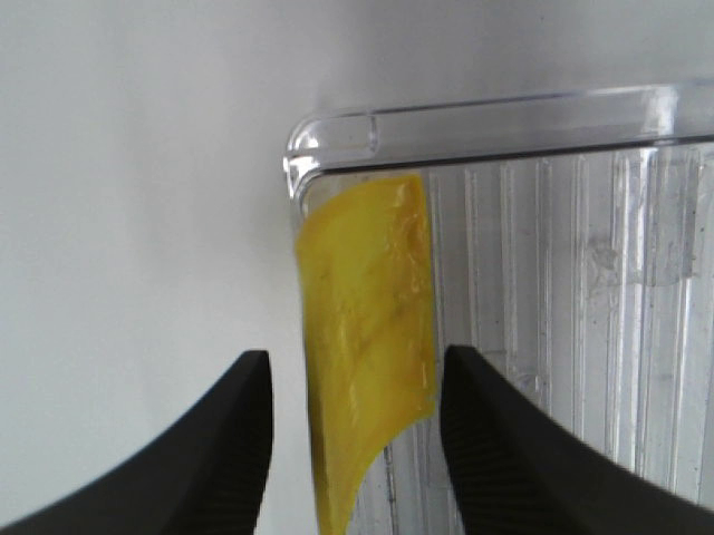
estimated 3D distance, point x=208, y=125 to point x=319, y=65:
38mm
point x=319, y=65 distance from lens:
164mm
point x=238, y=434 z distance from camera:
90mm
